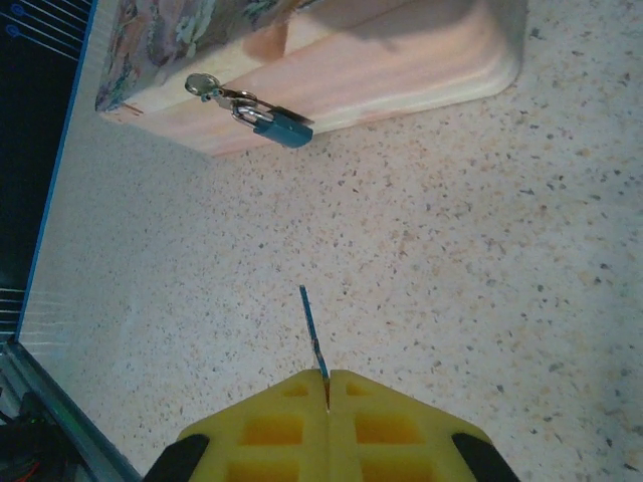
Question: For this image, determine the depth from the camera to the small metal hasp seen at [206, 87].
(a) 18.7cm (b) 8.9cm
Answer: (a)

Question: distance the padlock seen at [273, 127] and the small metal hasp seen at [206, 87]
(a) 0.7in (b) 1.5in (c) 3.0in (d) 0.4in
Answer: (b)

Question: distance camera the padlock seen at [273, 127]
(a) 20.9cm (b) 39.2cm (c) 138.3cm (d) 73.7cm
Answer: (a)

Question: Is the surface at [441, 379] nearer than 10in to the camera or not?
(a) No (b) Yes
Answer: (b)

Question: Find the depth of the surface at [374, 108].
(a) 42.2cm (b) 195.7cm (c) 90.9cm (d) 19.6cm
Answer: (d)

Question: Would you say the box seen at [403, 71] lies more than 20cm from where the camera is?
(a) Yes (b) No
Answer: (b)

